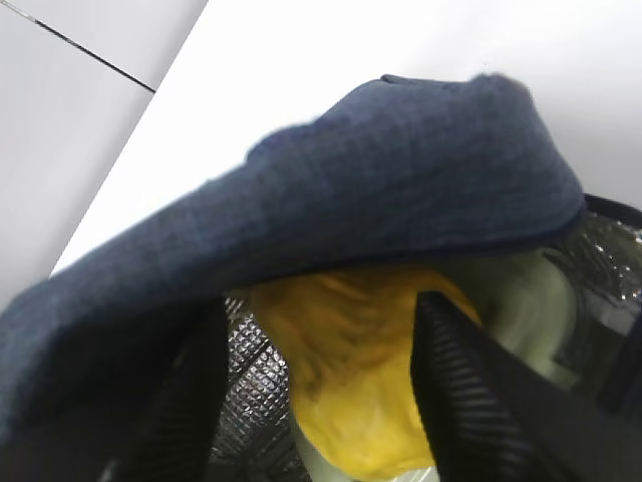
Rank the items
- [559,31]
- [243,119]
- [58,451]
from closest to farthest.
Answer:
[58,451], [559,31], [243,119]

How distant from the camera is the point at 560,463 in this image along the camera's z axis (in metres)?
0.058

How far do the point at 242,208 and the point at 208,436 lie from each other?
2.07 inches

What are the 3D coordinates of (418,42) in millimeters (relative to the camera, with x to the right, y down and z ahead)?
(75, -141, 389)

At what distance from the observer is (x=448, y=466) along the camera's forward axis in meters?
0.096

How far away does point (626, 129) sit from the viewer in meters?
0.265

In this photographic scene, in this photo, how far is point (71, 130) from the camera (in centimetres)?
64.5

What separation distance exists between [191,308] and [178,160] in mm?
513

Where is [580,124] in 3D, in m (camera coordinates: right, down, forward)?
(0.146, -0.056, 0.282)

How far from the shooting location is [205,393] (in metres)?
0.100

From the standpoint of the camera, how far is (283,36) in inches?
20.52

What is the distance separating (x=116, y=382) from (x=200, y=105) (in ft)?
1.794

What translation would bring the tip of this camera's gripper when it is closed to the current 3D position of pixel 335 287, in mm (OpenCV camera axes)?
(5, -6, 28)

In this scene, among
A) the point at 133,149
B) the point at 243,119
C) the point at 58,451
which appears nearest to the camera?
the point at 58,451

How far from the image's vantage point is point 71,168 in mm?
666

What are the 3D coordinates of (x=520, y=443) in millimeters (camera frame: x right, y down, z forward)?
(25, 28, 64)

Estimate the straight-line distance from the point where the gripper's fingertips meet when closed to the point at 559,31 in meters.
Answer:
0.283

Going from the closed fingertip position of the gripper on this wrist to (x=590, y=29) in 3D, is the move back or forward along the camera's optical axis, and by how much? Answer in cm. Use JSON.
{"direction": "forward", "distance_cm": 17.8}

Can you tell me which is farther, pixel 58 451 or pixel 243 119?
pixel 243 119

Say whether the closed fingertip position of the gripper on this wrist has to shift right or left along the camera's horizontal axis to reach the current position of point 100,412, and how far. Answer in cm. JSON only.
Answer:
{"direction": "left", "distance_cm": 3.1}

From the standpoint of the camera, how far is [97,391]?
77 millimetres

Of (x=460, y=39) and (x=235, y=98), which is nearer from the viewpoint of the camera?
(x=460, y=39)

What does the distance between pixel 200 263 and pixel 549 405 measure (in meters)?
0.058

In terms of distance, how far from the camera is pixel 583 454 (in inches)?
2.37

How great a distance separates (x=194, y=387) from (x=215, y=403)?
1.8cm

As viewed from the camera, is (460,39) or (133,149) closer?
(460,39)

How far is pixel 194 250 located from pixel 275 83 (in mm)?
447
